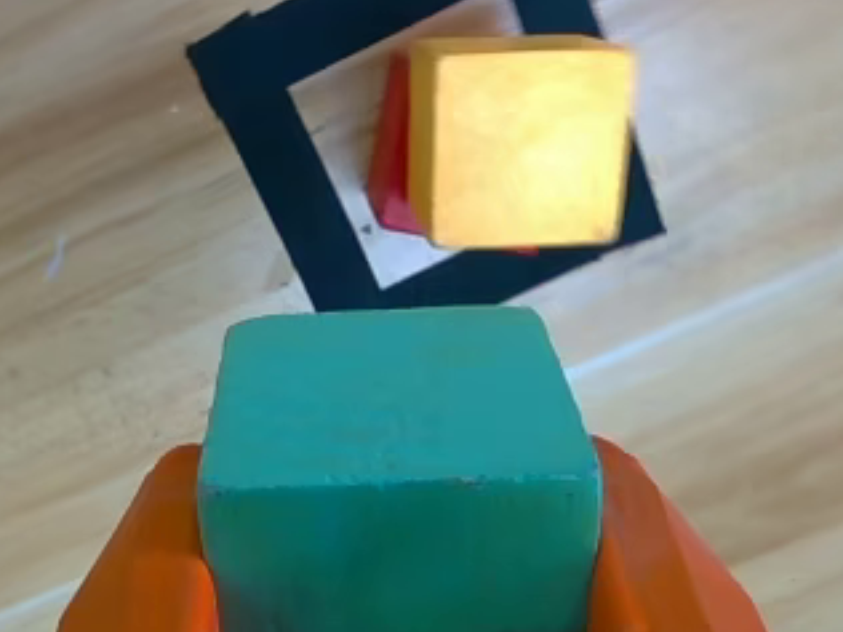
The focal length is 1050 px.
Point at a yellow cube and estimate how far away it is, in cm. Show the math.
Pixel: (518, 118)
Edges: (521, 36), (521, 246)
Apparent size = 246 - 36 = 210 px
Real size ≈ 4.2 cm
Distance = focal length · real size / apparent size = 1050 · 4.2 / 210 = 21.0 cm
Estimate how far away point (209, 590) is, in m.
0.112
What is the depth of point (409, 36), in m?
0.276
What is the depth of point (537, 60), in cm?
20.2
